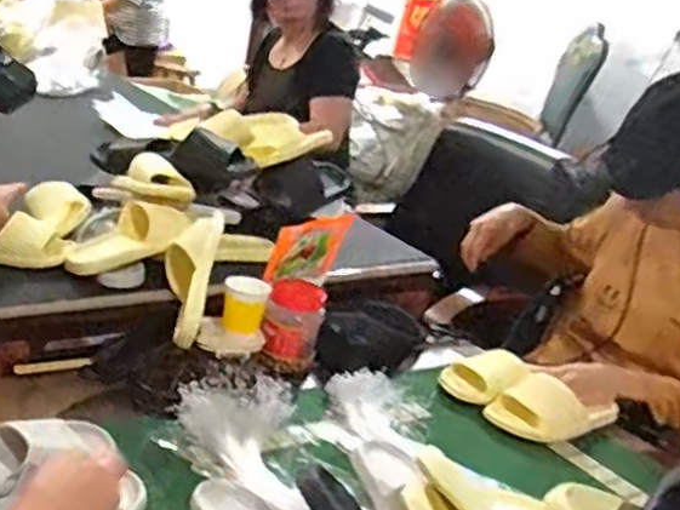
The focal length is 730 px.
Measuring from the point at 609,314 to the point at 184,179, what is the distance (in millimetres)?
707

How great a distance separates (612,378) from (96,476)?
35.49 inches

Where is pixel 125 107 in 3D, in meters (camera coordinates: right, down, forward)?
(-0.571, -0.397, 1.899)

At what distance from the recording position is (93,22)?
101.97 inches

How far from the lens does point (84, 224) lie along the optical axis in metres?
1.155

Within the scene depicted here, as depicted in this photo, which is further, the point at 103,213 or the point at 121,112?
the point at 121,112

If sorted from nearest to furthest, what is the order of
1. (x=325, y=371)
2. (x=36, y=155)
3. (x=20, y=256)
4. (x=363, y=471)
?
(x=363, y=471) → (x=20, y=256) → (x=325, y=371) → (x=36, y=155)

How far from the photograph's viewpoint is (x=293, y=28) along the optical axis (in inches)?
74.58

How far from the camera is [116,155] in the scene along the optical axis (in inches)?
47.99

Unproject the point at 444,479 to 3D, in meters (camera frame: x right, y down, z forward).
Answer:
(0.096, 0.223, 0.763)

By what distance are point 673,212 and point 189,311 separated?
2.332 feet

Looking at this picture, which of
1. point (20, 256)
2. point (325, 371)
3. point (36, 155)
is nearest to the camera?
point (20, 256)

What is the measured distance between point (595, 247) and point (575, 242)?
0.044 m

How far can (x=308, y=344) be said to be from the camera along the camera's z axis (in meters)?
1.150

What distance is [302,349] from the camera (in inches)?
44.90

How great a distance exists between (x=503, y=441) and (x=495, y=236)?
0.407 meters

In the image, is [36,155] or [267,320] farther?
[36,155]

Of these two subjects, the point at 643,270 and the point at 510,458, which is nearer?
the point at 510,458

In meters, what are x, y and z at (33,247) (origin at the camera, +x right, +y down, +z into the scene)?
(-0.475, -0.016, 1.068)

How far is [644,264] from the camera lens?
128.3 cm

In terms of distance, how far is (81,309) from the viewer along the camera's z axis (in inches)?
40.09

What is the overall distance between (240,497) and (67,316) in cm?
38.1

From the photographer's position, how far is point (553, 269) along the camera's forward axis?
61.70 inches
